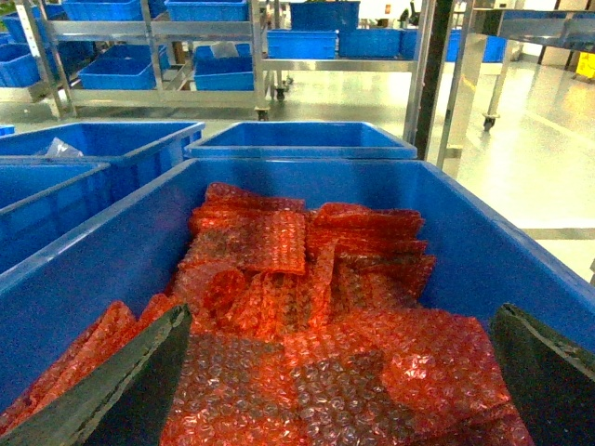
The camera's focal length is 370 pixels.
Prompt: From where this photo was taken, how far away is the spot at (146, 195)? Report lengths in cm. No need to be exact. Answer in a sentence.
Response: The z-distance from the camera to the spot at (146, 195) is 38 centimetres.

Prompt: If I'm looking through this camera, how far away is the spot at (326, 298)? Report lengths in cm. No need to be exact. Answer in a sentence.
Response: From the lens, the spot at (326, 298) is about 34 centimetres away.

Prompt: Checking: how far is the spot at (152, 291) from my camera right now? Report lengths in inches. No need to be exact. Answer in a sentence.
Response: The spot at (152, 291) sits 15 inches from the camera.

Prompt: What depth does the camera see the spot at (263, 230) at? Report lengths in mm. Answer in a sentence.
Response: The range from the camera to the spot at (263, 230) is 457 millimetres.

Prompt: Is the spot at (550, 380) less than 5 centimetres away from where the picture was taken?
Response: No

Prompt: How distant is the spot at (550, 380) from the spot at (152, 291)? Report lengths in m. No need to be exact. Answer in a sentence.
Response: The distance from the spot at (152, 291) to the spot at (550, 380) is 0.38 metres.

